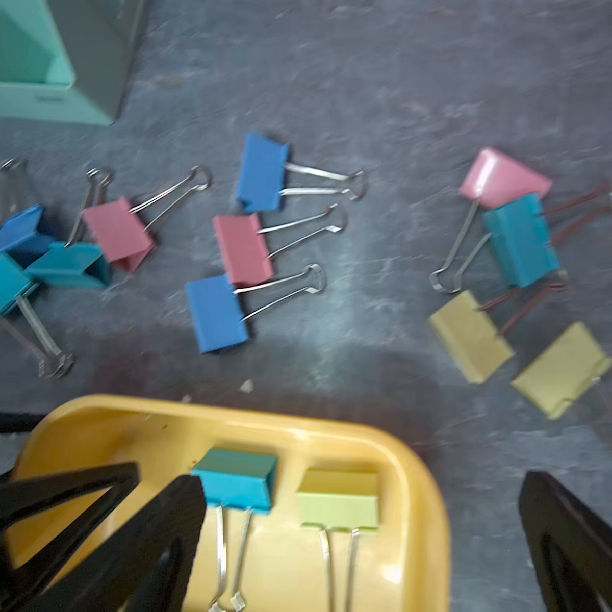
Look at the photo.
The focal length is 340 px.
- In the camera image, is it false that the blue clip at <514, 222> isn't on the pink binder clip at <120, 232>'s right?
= yes
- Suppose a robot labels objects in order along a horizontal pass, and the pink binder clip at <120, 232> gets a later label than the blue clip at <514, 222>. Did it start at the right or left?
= right
